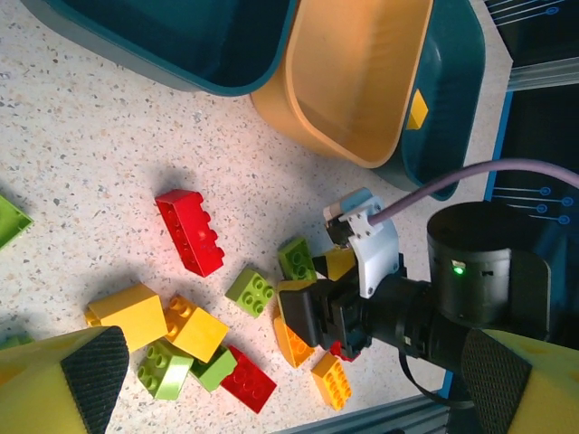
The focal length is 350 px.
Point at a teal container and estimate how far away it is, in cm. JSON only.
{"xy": [220, 47], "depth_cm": 27.5}
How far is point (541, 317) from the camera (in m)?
0.189
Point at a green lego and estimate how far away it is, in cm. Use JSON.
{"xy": [166, 366], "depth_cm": 25.3}
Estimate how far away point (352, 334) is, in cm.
28.1
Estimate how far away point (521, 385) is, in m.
0.070
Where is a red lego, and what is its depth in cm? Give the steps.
Location: (185, 219)
Endpoints: (175, 190), (210, 272)
Size in pixels = sqrt((210 - 175)^2 + (272 - 190)^2) = 89 px
True size: about 6.7 cm
Depth = focal length * true size / size in pixels = 350 * 6.7 / 89 = 26.3 cm
